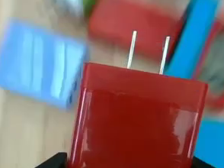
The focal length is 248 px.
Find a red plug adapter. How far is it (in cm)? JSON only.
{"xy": [133, 144], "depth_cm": 9.0}
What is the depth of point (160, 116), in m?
0.088
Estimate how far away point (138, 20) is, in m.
0.186
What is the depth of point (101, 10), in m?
0.187
